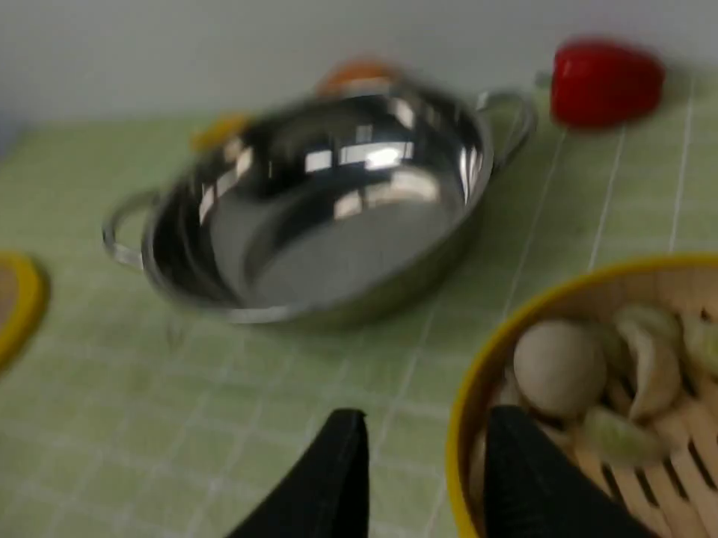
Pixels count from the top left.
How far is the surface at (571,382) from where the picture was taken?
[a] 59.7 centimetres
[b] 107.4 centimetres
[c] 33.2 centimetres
[c]
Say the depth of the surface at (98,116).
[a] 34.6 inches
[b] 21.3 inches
[a]
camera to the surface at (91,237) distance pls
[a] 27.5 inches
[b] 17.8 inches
[a]
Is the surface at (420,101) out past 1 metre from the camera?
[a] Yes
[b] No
[b]
